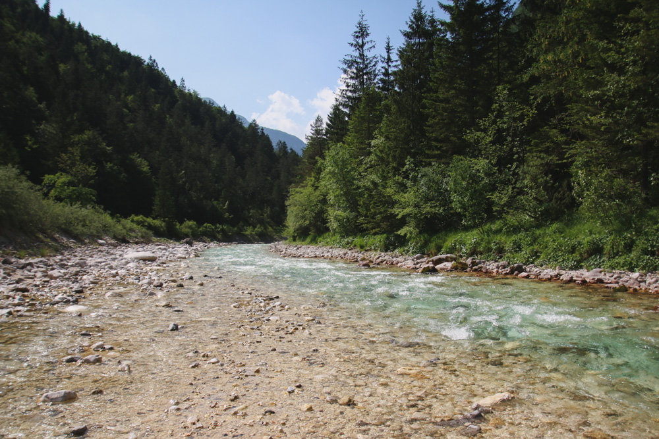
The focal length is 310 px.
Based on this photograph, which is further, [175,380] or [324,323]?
[324,323]

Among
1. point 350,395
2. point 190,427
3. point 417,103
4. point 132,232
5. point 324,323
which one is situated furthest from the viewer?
point 132,232

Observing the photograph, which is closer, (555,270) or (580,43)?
(555,270)

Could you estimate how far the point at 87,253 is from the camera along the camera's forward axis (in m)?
16.9

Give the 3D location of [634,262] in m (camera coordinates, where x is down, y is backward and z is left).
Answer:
(1.33, -9.37, -9.34)

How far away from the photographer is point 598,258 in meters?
10.3

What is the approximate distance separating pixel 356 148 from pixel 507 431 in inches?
1117

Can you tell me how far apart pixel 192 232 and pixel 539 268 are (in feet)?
175

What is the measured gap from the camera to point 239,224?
74.7 meters

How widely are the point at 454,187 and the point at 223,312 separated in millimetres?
13782

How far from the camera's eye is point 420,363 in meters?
4.37

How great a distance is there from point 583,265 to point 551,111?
1158cm

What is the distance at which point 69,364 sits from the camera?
4070mm

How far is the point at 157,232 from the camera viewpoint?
144ft

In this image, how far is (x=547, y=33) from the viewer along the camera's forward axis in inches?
562

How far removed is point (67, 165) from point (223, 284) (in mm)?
44705

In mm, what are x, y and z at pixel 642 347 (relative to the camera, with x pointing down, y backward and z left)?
(1971, -4711, -4830)

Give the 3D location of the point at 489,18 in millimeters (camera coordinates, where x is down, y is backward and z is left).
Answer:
(-12978, -19734, -10319)

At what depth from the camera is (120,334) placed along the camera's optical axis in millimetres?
5395

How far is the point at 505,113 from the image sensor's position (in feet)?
57.8

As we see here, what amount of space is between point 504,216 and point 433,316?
10644 millimetres

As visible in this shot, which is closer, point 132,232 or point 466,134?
point 466,134

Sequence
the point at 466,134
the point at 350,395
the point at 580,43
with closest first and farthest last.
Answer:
the point at 350,395 < the point at 580,43 < the point at 466,134
